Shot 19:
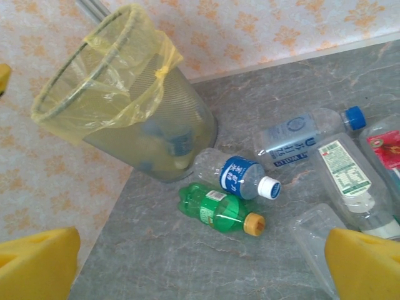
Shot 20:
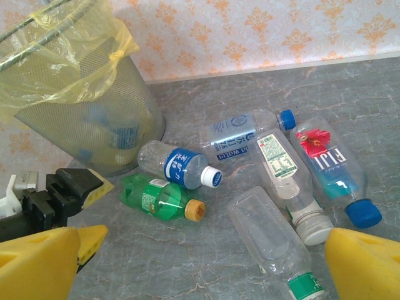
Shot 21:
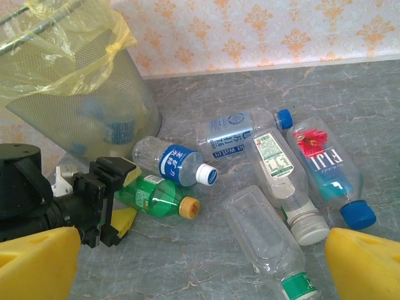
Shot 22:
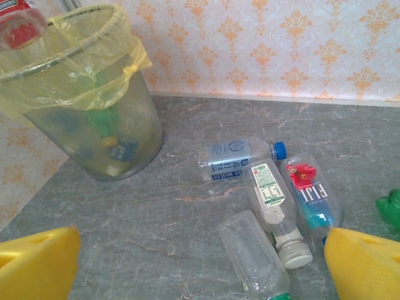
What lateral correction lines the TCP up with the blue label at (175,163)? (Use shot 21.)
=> Probably 4.3 cm to the left.
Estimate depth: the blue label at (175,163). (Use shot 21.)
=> I'd say 38.1 cm.
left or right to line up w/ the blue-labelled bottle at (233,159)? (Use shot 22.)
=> It's right for the blue-labelled bottle at (233,159).
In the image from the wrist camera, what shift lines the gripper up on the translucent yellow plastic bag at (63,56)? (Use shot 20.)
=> Move the gripper 18.7 cm to the left and 4.1 cm up.
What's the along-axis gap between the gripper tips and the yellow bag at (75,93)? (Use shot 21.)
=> It's 28.6 cm.
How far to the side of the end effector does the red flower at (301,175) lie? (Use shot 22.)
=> Should be 15.3 cm to the right.
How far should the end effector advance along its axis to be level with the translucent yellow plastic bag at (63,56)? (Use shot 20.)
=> About 27.5 cm.
